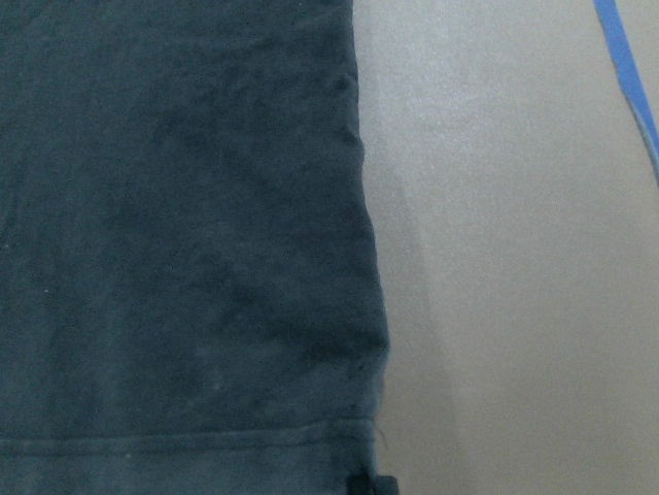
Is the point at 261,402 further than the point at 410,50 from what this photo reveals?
No

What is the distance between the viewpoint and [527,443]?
0.17 metres

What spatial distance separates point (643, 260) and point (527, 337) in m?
0.06

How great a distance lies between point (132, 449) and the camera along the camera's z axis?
179 mm

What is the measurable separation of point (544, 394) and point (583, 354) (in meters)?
0.02

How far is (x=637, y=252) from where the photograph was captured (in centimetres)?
19.0

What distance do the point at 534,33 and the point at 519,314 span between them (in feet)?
0.46

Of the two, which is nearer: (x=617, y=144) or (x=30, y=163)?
(x=617, y=144)

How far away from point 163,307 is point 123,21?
16.1 cm

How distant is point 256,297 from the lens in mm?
191

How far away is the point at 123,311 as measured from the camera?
0.20m

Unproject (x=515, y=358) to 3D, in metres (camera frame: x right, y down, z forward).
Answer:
(0.070, 0.042, 0.180)

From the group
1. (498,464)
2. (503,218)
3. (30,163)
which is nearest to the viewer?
(498,464)

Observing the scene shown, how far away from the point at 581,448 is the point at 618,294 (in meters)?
0.06

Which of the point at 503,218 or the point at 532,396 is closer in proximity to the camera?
the point at 532,396

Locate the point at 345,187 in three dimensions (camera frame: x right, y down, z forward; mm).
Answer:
(6, -25, 201)

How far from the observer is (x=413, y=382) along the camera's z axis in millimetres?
180

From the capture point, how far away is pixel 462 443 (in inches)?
6.73

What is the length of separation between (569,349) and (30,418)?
0.688 feet

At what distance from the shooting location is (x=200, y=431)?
0.586 feet

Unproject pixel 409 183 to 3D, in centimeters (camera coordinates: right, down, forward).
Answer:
(3.4, -2.8, 20.9)

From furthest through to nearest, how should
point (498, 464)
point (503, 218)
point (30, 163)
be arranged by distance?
point (30, 163), point (503, 218), point (498, 464)

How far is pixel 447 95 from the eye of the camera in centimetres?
22.3
